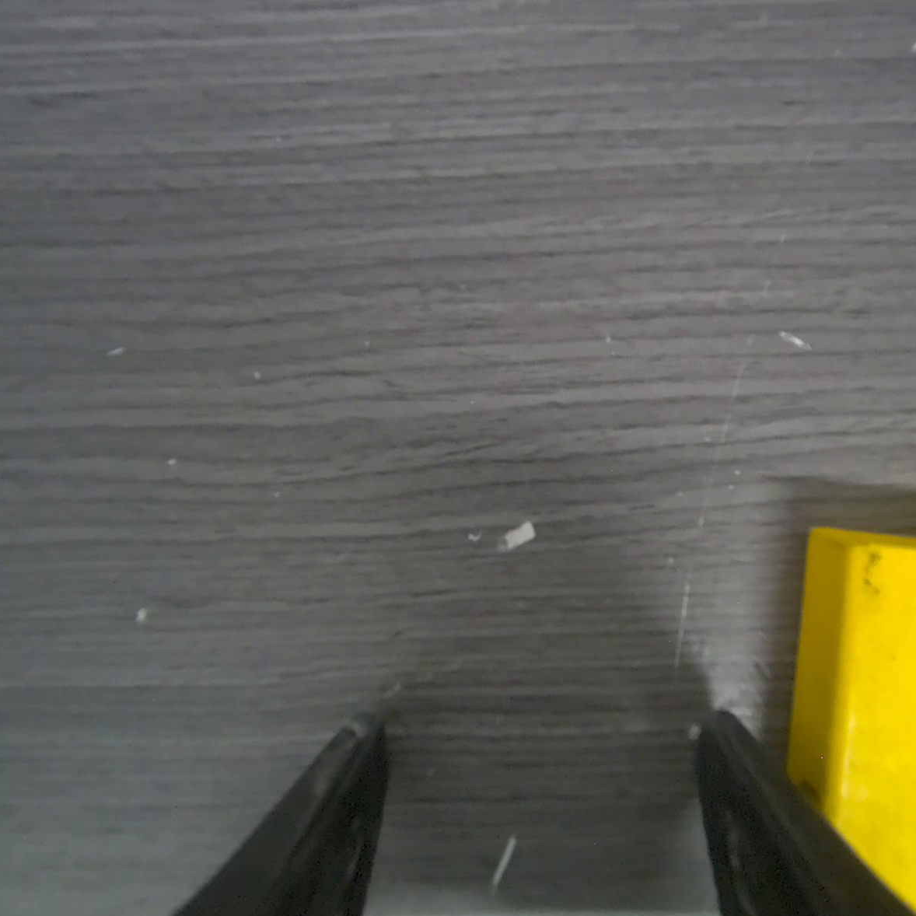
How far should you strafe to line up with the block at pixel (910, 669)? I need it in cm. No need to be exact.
right 6 cm

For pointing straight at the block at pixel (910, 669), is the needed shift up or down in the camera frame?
up

